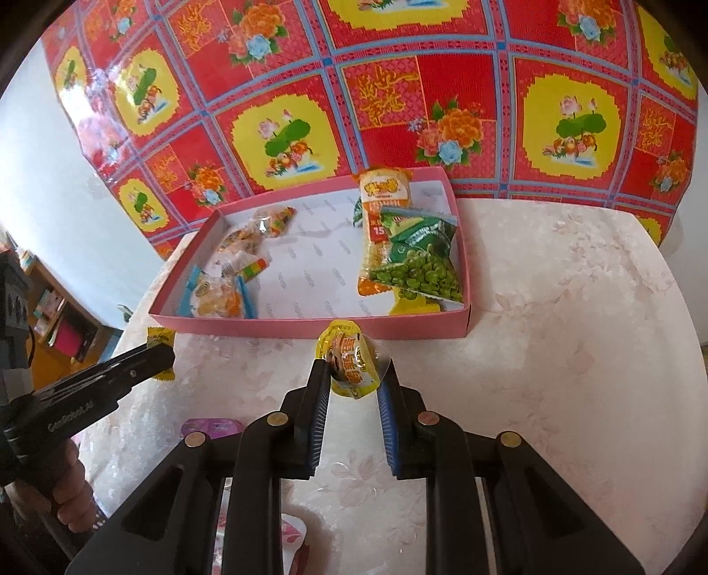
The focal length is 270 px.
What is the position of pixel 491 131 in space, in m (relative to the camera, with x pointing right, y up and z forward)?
(0.125, 0.150, 0.190)

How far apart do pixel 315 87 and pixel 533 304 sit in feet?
0.829

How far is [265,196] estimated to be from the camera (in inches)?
11.56

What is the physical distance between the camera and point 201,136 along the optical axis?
237mm

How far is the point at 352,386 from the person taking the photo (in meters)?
0.113

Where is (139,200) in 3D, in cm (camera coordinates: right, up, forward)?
(-35.1, 15.7, 32.1)

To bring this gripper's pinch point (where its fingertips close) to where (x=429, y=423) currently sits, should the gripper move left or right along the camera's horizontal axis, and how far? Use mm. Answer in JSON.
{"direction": "right", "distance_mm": 22}

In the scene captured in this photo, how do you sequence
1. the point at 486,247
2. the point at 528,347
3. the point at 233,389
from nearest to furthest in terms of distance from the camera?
the point at 528,347 → the point at 233,389 → the point at 486,247

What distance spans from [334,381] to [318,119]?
0.757ft

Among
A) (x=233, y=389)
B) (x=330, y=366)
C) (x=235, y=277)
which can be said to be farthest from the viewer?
(x=235, y=277)

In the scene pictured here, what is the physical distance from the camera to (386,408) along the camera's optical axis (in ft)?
0.288

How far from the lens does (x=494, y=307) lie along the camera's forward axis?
16.8cm

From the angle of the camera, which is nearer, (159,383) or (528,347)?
(528,347)

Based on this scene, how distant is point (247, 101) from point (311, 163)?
0.099 meters

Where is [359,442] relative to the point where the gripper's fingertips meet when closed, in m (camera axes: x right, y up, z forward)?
(0.002, -0.045, 0.008)

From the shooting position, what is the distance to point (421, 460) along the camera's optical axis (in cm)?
6.5

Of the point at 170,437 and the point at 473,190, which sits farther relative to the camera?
the point at 473,190

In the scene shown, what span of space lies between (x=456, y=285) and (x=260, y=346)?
146mm

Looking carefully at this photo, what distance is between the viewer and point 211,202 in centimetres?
32.0

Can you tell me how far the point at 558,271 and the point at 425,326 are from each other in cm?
12.2

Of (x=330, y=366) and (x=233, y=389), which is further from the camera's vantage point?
(x=233, y=389)

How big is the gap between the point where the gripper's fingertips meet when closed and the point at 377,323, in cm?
3.5

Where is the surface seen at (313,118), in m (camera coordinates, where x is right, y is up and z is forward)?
(-0.039, 0.170, 0.217)

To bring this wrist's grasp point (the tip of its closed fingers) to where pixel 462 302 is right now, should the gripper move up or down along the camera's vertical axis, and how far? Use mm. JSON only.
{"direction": "up", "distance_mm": 33}

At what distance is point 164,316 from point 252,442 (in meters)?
0.200

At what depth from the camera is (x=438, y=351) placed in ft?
0.524

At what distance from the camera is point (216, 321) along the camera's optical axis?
18.7 cm
